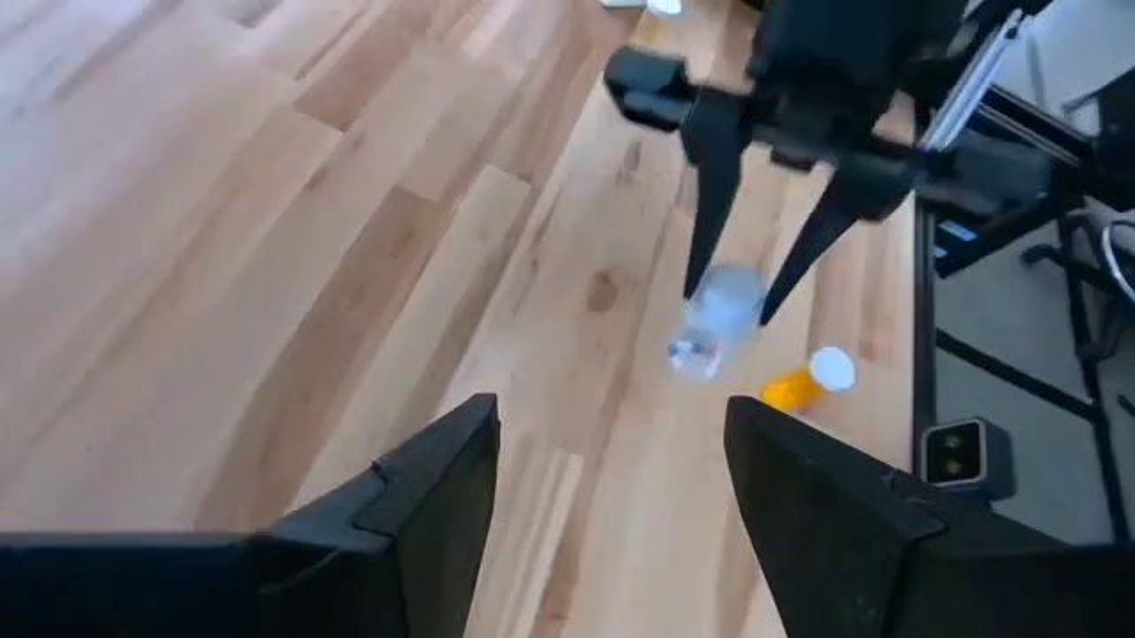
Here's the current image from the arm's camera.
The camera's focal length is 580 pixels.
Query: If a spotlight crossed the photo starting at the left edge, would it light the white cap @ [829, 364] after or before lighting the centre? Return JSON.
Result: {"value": "after"}
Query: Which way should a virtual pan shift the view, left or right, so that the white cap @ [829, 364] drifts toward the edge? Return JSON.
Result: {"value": "left"}
